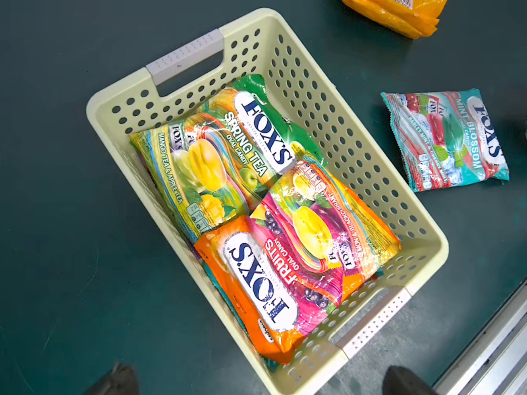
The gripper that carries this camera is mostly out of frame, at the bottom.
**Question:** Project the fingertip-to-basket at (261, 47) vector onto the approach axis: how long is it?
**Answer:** around 28.6 centimetres

